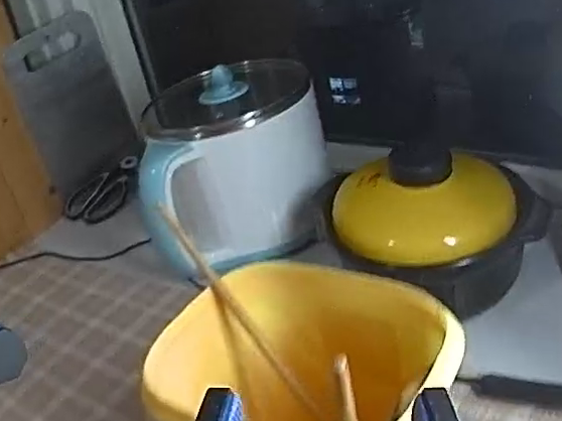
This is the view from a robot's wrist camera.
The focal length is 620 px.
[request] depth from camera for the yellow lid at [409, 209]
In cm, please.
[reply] Approximately 44.8 cm.
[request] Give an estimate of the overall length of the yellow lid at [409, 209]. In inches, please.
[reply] About 5.6 in, I think.
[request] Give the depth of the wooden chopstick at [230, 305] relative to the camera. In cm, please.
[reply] Around 33.5 cm.
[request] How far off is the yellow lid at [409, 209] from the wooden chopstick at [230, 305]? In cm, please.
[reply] Around 16.9 cm, point to point.
